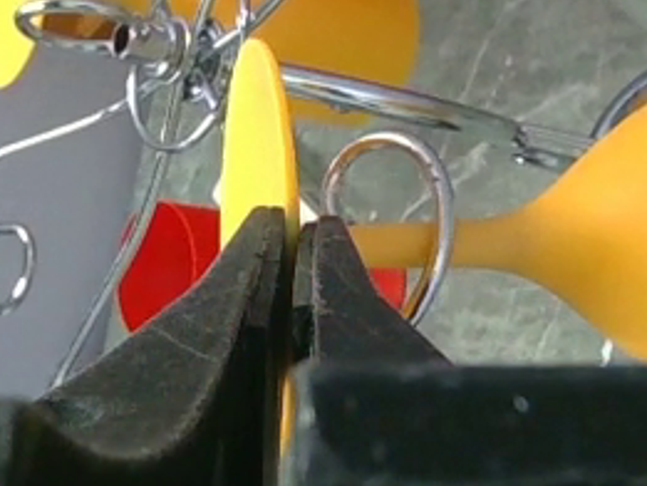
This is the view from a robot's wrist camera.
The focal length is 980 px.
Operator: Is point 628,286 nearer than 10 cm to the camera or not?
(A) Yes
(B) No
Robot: B
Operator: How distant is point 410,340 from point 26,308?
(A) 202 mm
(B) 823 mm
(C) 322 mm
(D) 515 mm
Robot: B
